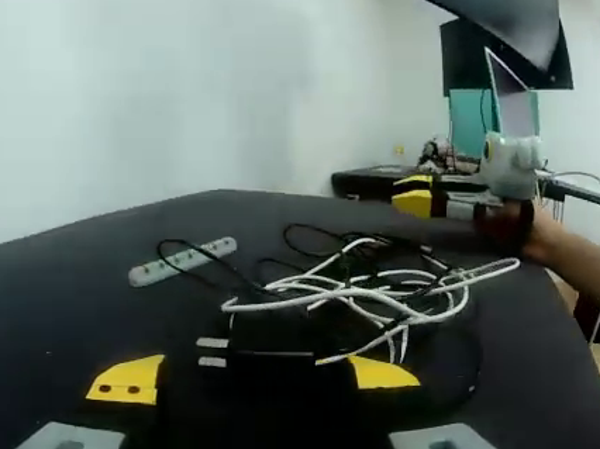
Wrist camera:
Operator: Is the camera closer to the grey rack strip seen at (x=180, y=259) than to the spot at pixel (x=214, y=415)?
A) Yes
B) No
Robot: B) No
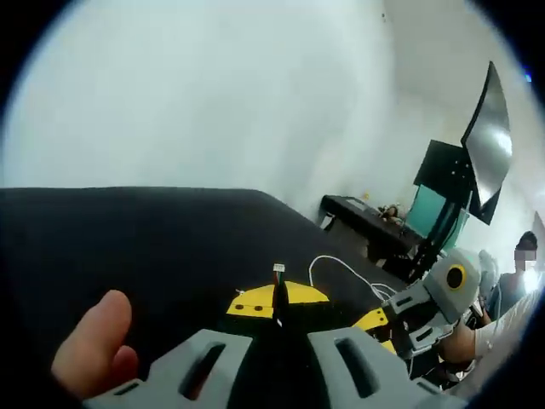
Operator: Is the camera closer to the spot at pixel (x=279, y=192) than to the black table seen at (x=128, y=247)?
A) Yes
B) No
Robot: B) No
